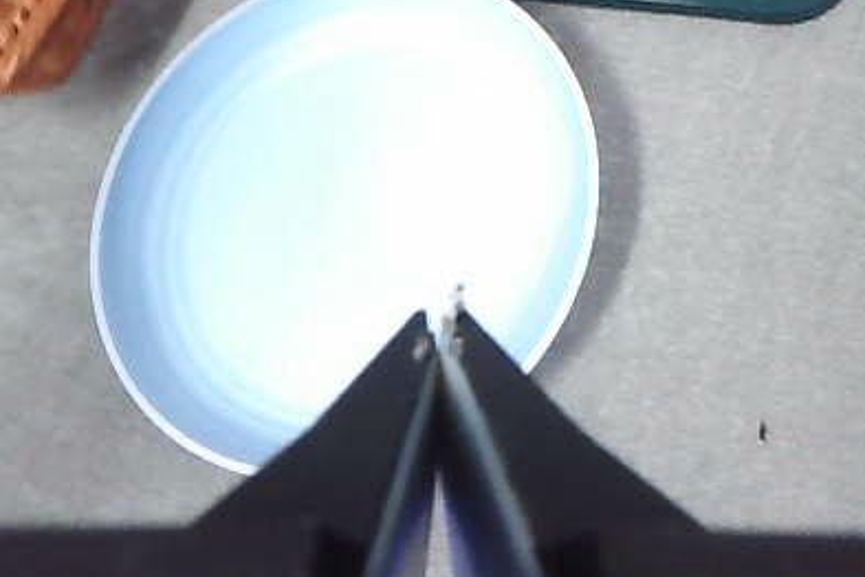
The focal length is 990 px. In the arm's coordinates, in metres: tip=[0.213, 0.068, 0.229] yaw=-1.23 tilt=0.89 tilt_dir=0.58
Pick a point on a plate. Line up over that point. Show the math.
Plate: pixel (344, 203)
Where the gripper would land: (627, 557)
Gap right in the image ≈ -0.100 m
Gap up in the image ≈ 0.129 m
Image right, in the arm's axes = (cos(yaw), sin(yaw)) = (cos(-1.23), sin(-1.23)) = (0.334, -0.942)
Image up, in the arm's axes = (-sin(yaw), cos(yaw)) = (0.942, 0.334)
Move = gap right × image right + gap up × image up = -0.100 × (0.334, -0.942) + 0.129 × (0.942, 0.334) = (0.088, 0.137) m
New position = tip + move = (0.213, 0.068) + (0.088, 0.137) = (0.301, 0.205) m
Length of the move = √(0.088² + 0.137²) = 0.163 m
Lined up already (within 0.02 m)? 0.163 ≥ 0.02, so no
